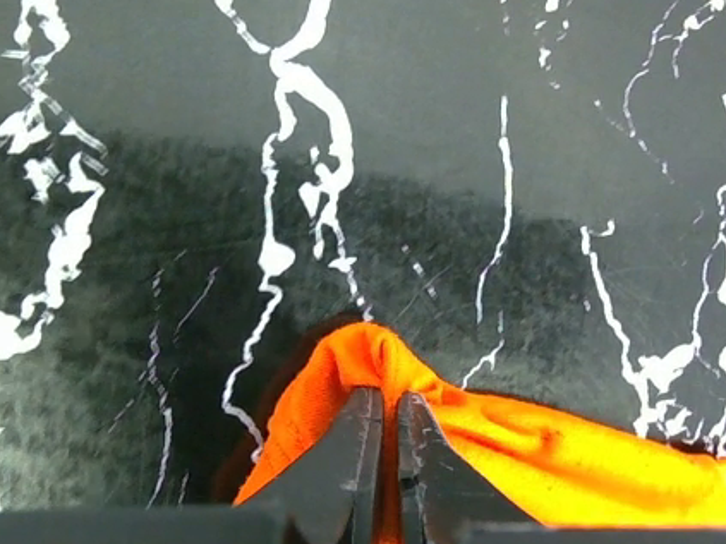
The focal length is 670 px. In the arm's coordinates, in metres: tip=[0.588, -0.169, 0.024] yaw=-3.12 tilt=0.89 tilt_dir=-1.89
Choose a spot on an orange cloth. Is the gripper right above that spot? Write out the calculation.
Orange cloth: pixel (575, 472)
Spot straight below the gripper: (392, 412)
Offset right in the image ≈ 0.052 m
Offset up in the image ≈ -0.019 m
Image right, in the arm's axes = (cos(yaw), sin(yaw)) = (cos(-3.12), sin(-3.12)) = (-1.000, -0.022)
Image up, in the arm's axes = (-sin(yaw), cos(yaw)) = (0.022, -1.000)
Move = offset right × image right + offset up × image up = 0.052 × (-1.000, -0.022) + (-0.019) × (0.022, -1.000) = (-0.052, 0.018) m
Target = tip + move = (0.588, -0.169) + (-0.052, 0.018) = (0.536, -0.151) m
Length of the move = √((-0.052)² + 0.018²) = 0.055 m
Lined up (within 0.02 m)? 0.055 ≥ 0.02, so no
